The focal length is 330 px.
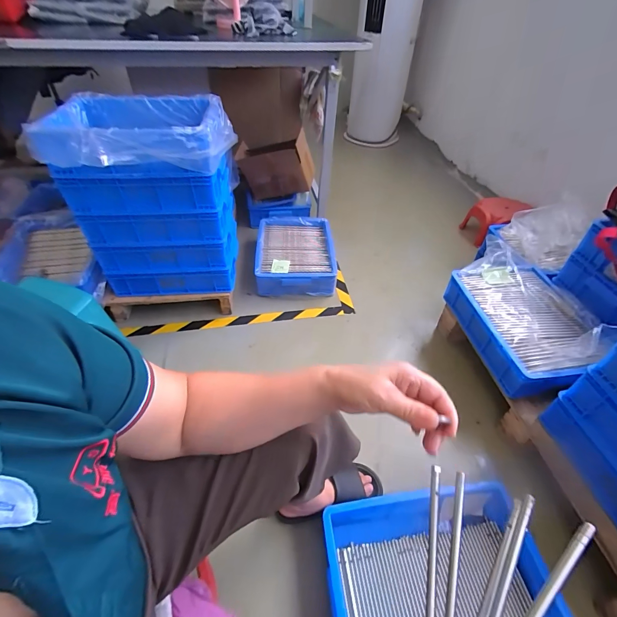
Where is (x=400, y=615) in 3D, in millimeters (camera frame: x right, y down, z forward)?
(177, 592, 639)

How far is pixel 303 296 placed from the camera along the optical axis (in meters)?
1.32

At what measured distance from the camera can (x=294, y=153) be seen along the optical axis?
4.783 feet

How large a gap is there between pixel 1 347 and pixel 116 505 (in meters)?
0.16

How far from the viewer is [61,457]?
0.23 meters

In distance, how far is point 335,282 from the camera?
1.30 meters

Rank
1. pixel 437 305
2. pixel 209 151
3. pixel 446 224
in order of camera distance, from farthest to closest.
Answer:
pixel 446 224, pixel 437 305, pixel 209 151

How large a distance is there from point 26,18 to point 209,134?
1.31 metres

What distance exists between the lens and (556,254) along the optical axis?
1.14 m

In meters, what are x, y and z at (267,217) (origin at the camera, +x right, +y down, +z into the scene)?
(-0.195, -0.440, 1.595)

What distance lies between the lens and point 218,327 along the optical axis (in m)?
1.21

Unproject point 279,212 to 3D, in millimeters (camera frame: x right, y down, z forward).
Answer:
(-144, -470, 1628)

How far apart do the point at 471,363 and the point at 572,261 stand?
1.439ft

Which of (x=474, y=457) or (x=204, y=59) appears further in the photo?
(x=204, y=59)

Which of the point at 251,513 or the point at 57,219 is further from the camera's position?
the point at 57,219

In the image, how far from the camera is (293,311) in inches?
50.05

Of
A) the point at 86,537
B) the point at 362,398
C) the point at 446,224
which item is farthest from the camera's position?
the point at 446,224

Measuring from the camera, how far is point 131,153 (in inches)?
31.52

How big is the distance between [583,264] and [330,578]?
42.22 inches

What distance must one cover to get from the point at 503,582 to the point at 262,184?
5.537ft

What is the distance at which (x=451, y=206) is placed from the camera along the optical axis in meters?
2.13

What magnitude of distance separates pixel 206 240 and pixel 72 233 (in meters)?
0.64

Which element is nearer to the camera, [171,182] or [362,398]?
[362,398]
